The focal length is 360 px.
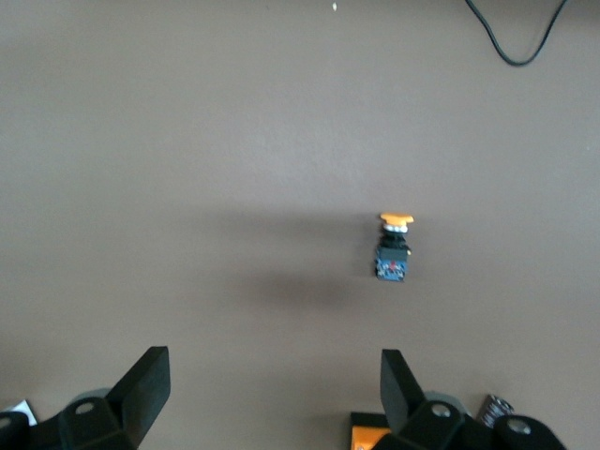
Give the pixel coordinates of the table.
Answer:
[277,390]

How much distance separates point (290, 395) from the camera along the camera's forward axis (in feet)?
1.611

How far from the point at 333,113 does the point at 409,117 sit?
0.304 feet

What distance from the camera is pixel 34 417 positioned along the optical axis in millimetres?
508

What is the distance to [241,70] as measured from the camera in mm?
442

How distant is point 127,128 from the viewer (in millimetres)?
455

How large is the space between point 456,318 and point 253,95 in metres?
0.383

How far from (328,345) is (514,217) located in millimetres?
287

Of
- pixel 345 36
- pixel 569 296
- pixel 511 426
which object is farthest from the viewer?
pixel 569 296

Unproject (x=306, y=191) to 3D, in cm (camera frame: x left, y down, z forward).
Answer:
(-0.5, -4.4, 45.7)

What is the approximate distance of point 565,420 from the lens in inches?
18.91

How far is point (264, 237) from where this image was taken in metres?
0.466

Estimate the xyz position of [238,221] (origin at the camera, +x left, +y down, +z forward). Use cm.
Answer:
(8.1, -0.6, 46.4)

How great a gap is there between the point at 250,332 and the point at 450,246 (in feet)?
0.926

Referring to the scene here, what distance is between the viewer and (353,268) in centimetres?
46.6

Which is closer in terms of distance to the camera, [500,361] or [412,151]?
[412,151]

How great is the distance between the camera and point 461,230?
45.5 centimetres
